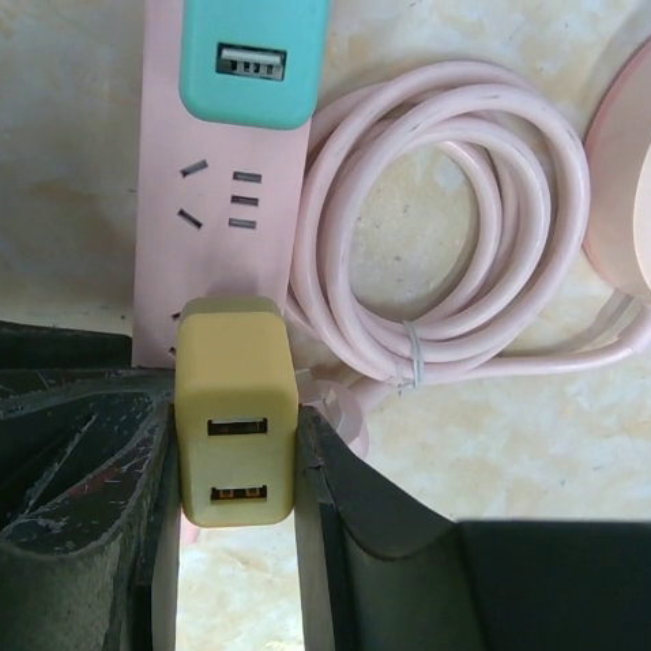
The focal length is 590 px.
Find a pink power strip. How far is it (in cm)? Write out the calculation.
Pixel: (221, 170)
Edge pixels: (140, 182), (300, 189)
Apparent size = √((300 - 140)² + (189 - 182)²) = 160 px
Real size ≈ 4.3 cm
Depth = focal length · real size / apparent size = 590 · 4.3 / 160 = 15.9 cm
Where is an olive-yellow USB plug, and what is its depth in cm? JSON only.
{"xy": [236, 394], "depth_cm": 11.8}
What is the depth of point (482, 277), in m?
0.205
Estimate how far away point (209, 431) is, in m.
0.123
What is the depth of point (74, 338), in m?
0.169
